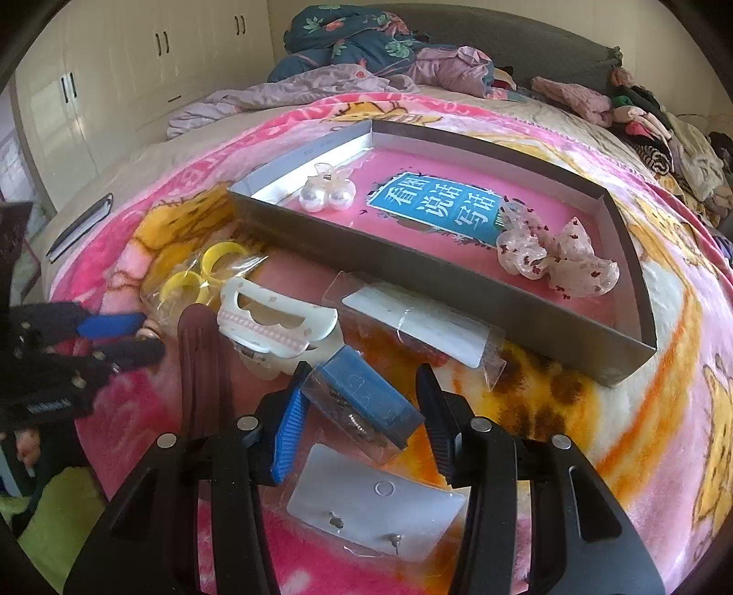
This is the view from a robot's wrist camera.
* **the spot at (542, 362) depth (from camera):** 12.9 cm
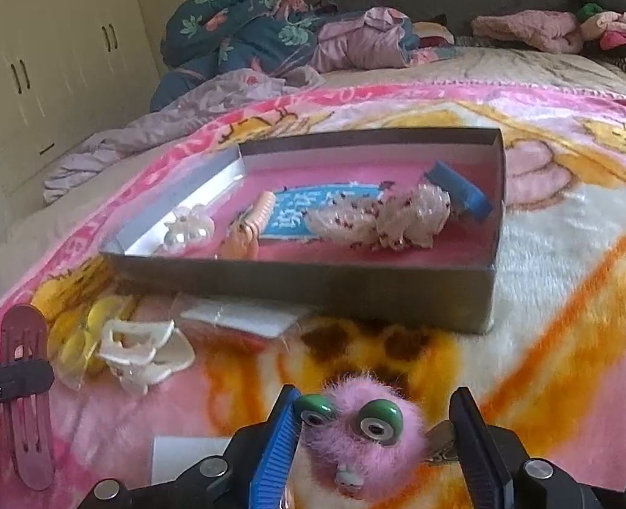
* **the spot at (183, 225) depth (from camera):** 30.8 cm
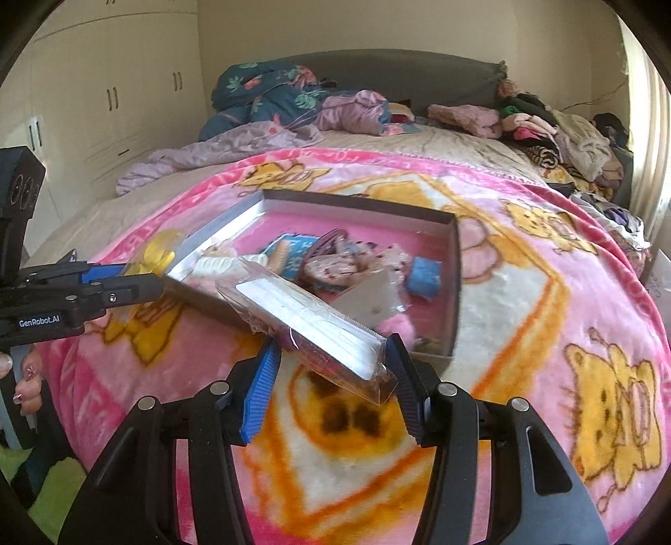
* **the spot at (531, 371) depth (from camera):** 15.9 cm
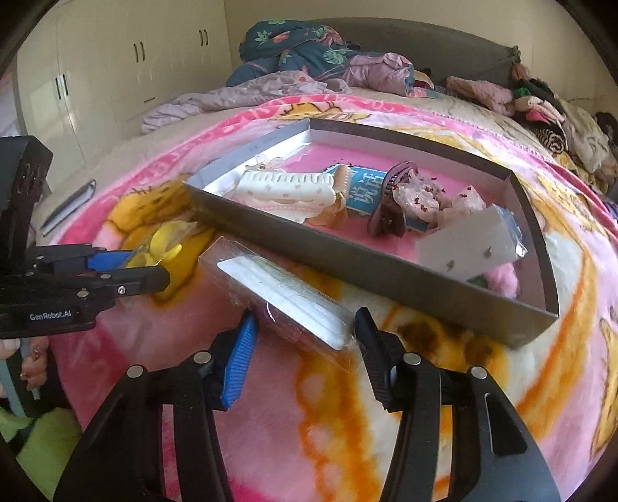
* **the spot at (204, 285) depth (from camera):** 15.9 cm
